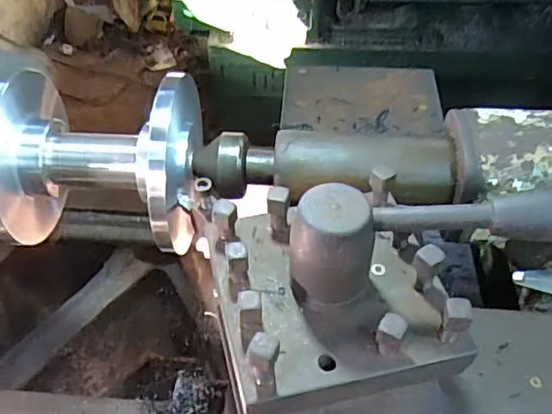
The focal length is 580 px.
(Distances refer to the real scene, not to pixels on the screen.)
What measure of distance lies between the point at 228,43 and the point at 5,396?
1532mm

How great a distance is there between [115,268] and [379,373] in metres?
0.578

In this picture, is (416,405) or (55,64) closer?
(416,405)

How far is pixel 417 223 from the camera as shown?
1.064ft

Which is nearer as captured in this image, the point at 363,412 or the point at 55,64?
the point at 363,412

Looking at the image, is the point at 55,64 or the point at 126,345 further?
the point at 55,64

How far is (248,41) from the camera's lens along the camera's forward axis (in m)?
1.928

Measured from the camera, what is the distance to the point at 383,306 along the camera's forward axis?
36.0 cm

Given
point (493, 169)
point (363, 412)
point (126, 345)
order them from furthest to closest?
point (126, 345) > point (493, 169) > point (363, 412)

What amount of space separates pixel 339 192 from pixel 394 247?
82 millimetres

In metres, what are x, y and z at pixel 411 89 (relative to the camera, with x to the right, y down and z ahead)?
(0.194, -0.167, 0.834)

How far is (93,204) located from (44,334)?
190 mm

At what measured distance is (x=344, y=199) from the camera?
0.330 metres

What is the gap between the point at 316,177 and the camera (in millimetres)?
490

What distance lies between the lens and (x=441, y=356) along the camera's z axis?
13.38 inches

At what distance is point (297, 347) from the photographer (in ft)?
1.125

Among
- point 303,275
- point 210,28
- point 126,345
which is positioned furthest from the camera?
point 210,28

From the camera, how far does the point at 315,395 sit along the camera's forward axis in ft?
1.089

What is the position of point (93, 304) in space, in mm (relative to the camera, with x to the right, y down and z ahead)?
(-254, 136, 794)

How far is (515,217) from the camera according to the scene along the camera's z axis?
1.019 feet

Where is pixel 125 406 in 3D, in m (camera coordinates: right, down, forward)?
(-0.164, 0.216, 0.621)

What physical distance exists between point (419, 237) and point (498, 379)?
22.2 cm

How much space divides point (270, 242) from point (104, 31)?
2.593 m
